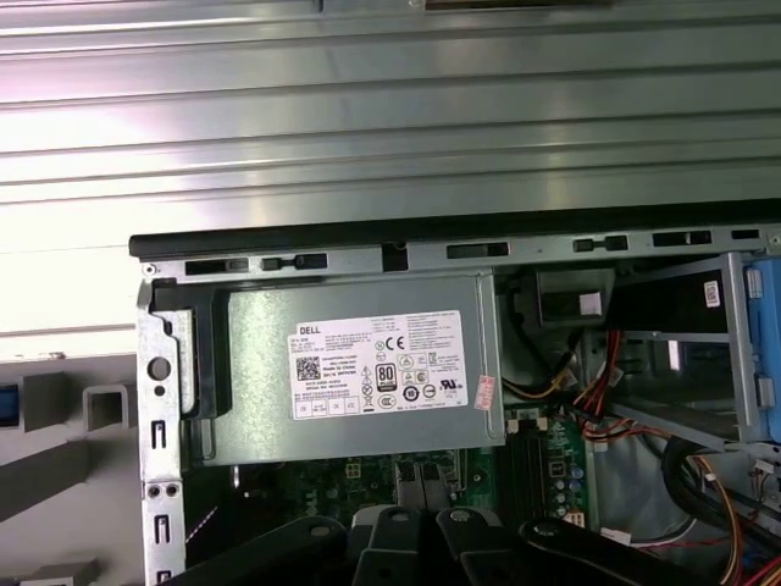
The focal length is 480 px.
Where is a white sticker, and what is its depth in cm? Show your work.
Location: (383, 363)
Edge pixels: (290, 373), (463, 357)
Size in pixels = √((463 − 290)² + (373 − 357)²) = 174 px
Physical size ≈ 7.7 cm
Depth = focal length × physical size / size in pixels = 480 × 7.7 / 174 = 21.2 cm
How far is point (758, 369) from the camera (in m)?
0.215
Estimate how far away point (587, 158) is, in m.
0.385
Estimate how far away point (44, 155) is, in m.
0.374
